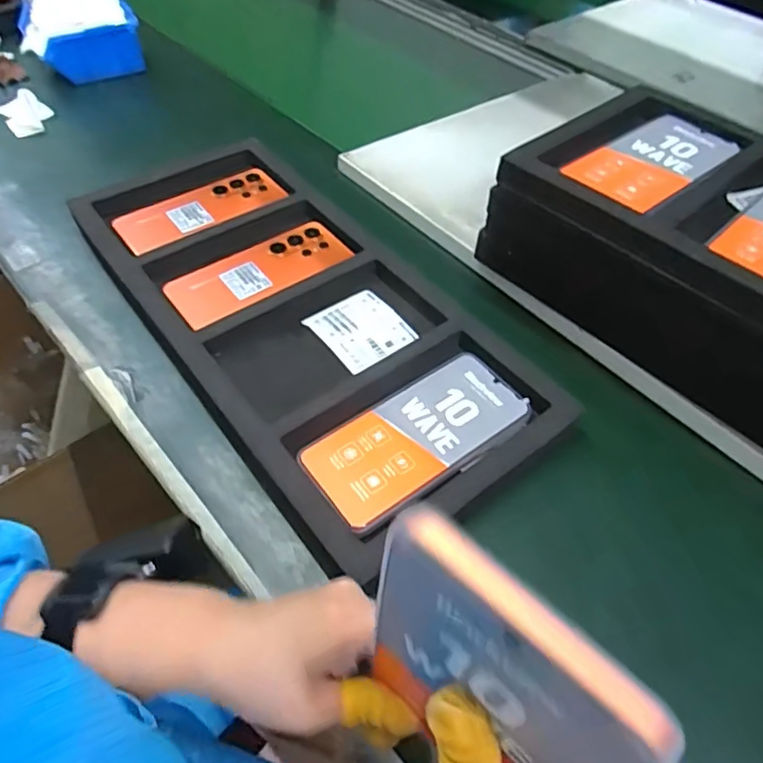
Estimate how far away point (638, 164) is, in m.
0.465
